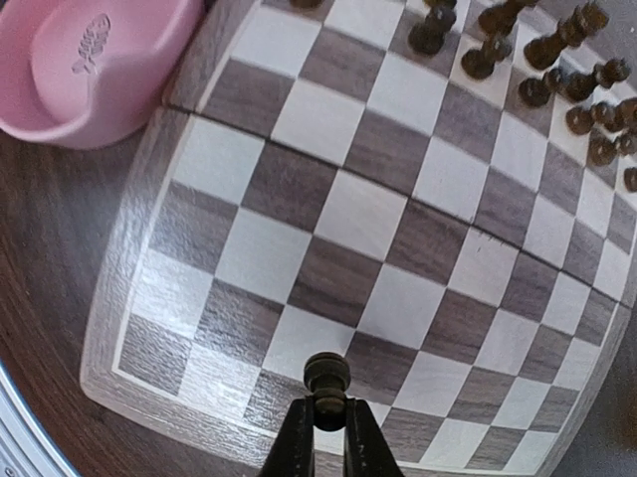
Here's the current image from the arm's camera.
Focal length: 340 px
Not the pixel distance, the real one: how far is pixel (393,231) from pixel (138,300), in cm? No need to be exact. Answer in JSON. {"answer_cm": 11}
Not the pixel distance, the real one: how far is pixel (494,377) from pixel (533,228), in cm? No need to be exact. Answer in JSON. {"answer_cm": 8}
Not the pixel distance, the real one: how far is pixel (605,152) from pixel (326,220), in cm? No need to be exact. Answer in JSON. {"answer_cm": 16}
